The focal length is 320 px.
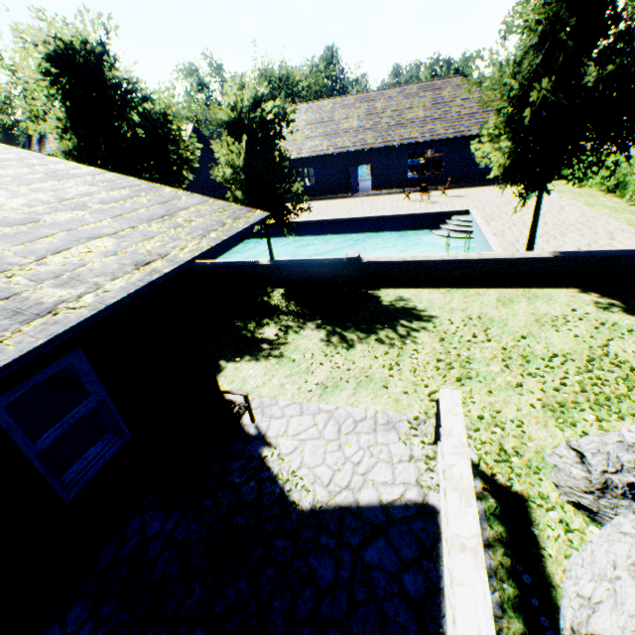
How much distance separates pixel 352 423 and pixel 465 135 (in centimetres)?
2663

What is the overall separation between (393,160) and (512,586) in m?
28.5

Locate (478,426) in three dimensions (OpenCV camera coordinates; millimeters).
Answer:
(2670, 1799, 5258)

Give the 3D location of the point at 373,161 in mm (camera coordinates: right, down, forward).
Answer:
(4770, -13297, 27016)

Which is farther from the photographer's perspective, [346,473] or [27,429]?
[27,429]

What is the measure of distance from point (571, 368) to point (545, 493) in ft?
9.96

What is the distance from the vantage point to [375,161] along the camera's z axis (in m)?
27.0

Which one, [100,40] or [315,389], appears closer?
[315,389]

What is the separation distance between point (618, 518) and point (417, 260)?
8.01 metres

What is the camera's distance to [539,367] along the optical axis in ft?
20.3

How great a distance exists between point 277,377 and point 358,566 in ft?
12.8

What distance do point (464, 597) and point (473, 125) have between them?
29.7m

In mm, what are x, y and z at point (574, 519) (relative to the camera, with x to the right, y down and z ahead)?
(3161, 2479, 3898)

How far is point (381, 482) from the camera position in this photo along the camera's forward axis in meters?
4.61

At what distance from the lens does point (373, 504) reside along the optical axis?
436 cm

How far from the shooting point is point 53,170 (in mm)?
5223

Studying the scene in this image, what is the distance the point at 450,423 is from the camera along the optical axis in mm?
4051

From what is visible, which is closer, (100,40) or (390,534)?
(390,534)

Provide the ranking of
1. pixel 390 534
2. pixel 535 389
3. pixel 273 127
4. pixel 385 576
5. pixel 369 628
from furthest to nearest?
pixel 273 127, pixel 535 389, pixel 390 534, pixel 385 576, pixel 369 628

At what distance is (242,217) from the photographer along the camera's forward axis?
15.9 ft

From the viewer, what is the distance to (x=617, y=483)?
380cm

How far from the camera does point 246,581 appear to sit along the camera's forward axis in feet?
12.3

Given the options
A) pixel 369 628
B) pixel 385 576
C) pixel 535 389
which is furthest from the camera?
pixel 535 389
